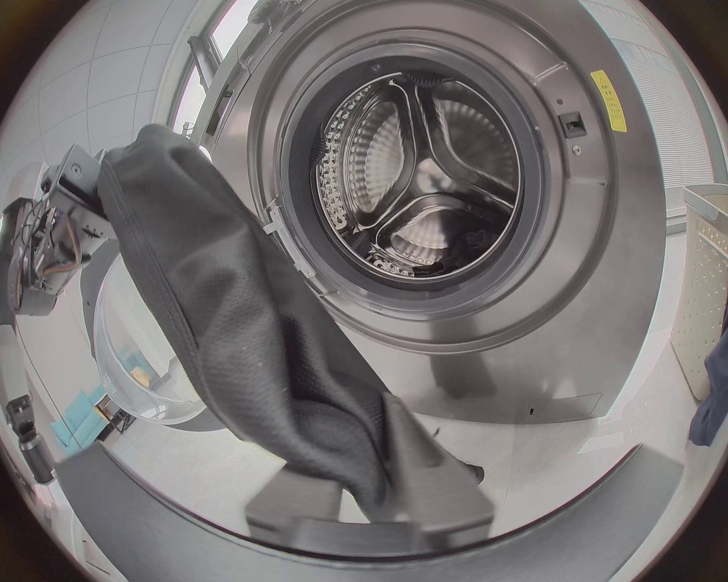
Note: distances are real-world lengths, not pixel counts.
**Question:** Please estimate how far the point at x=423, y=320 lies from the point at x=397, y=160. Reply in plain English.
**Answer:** The actual distance between the point at x=423, y=320 and the point at x=397, y=160 is close to 0.380 m.

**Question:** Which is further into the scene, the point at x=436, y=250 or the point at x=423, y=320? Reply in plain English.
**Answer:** Comparing the point at x=423, y=320 and the point at x=436, y=250, the more distant object is the point at x=436, y=250.

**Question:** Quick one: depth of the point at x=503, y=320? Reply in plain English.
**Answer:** The estimated depth of the point at x=503, y=320 from the camera is 0.209 m.

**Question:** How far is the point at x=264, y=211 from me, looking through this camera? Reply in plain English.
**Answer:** From the lens, the point at x=264, y=211 is about 0.305 m away.

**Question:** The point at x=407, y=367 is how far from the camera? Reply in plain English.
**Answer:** Relative to the camera, the point at x=407, y=367 sits at a depth of 0.330 m.

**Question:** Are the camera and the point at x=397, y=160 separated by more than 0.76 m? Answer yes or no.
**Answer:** No.

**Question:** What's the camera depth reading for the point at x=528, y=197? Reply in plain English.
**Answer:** The point at x=528, y=197 lies at roughly 0.130 m from the camera.

